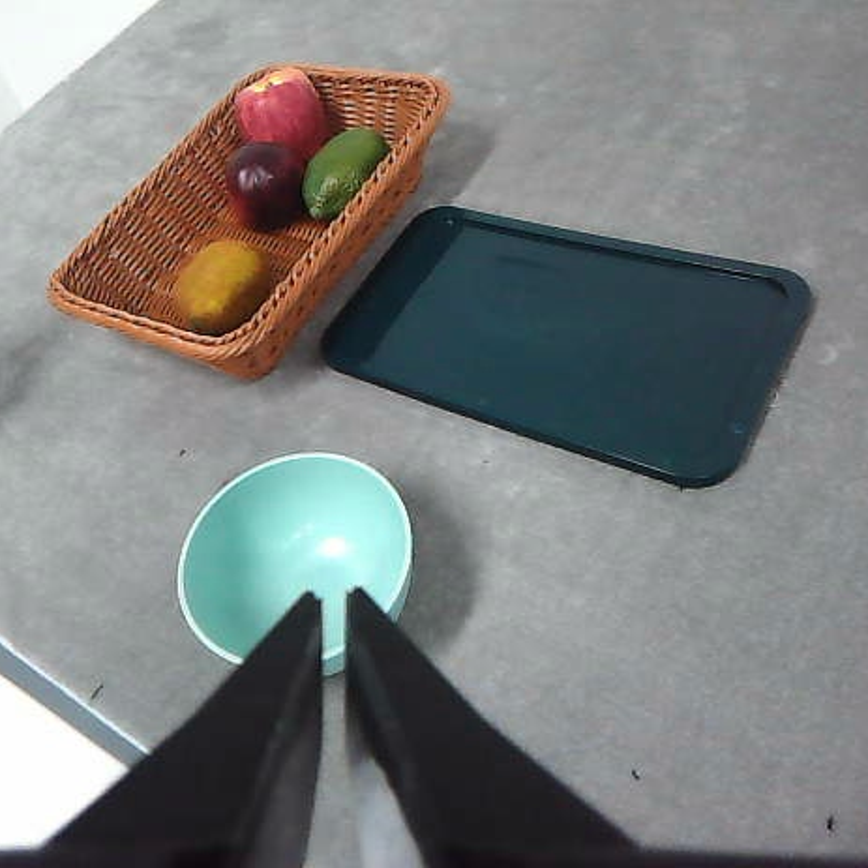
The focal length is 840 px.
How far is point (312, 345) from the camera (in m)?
0.578
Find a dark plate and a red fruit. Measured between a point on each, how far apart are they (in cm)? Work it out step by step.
Dark plate: at (625, 353), depth ≈ 49.9 cm
Red fruit: at (280, 109), depth ≈ 63.8 cm
Gap across the image ≈ 28.7 cm
Depth gap = 63.8 - 49.9 = 13.9 cm
Distance = √(gap across the image² + depth gap²) = √(28.7² + 13.9²) = 31.9 cm
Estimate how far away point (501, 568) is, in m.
0.439
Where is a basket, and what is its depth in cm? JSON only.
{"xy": [113, 282], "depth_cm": 62.3}
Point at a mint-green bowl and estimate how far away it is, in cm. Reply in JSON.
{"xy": [317, 522], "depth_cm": 45.6}
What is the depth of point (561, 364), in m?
0.507
